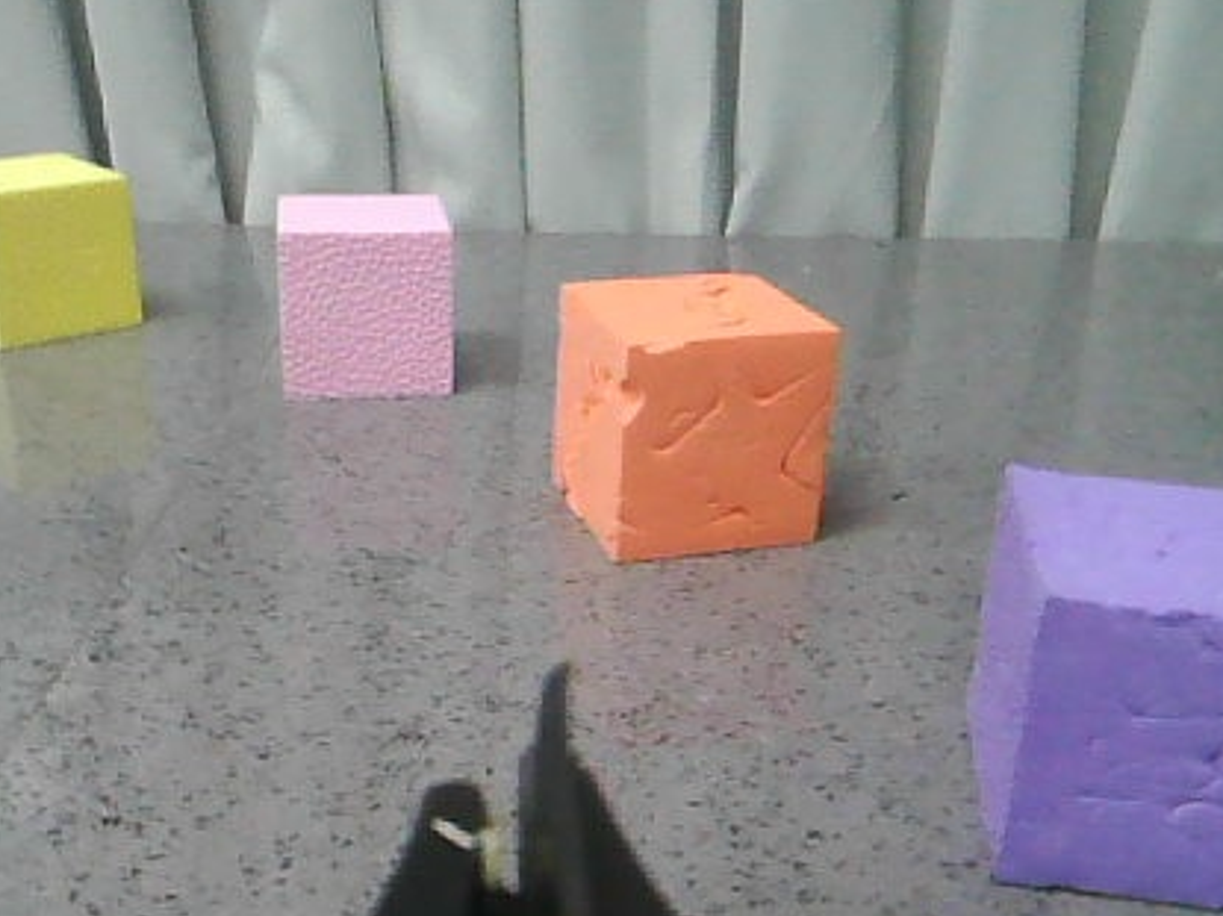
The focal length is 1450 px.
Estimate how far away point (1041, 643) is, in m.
0.247
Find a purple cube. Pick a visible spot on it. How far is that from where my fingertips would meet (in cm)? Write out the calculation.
Where the fingertips would meet: pixel (523, 888), depth ≈ 11.7 cm
Purple cube: pixel (1192, 670), depth ≈ 24.3 cm
Ahead = object depth − fingertip depth = 24.3 − 11.7 = 12.6 cm
Right of the fingertips ≈ 11.4 cm
Down from the fingertips ≈ -0.2 cm
Total distance = √(ahead² + right² + down²) = √(12.6² + 11.4² + (-0.2)²) = 17.0 cm
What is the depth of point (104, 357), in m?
0.556
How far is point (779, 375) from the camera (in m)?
0.379
